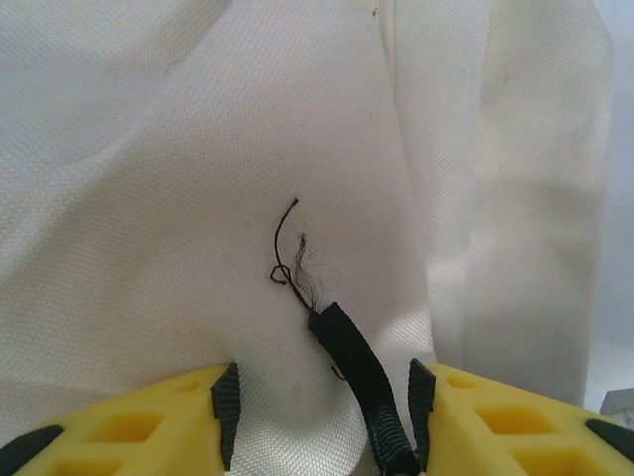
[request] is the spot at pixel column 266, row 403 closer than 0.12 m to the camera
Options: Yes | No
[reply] Yes
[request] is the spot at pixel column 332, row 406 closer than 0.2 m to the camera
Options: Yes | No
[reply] Yes
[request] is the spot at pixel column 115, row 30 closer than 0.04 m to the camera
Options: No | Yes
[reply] No
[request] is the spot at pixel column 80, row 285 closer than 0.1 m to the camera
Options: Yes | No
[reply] Yes
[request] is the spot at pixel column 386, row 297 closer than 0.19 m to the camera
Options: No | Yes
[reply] Yes
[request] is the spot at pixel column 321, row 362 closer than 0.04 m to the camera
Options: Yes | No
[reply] No
